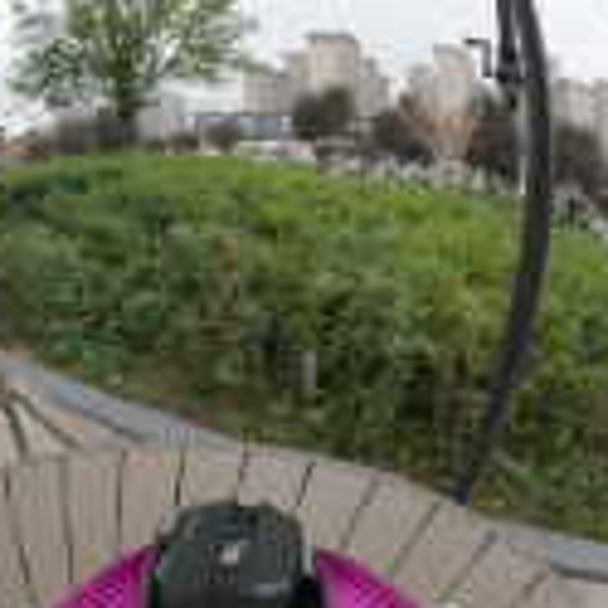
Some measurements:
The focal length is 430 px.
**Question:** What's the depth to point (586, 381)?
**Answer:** 1.35 m.

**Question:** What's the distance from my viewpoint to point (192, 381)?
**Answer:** Looks like 1.80 m.

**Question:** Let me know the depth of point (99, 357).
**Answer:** The camera is 1.99 m from point (99, 357).

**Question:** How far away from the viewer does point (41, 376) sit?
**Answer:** Looks like 1.91 m.

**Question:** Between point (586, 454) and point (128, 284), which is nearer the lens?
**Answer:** Should be point (586, 454).

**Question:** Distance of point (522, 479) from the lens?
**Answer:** 1.35 m, roughly.

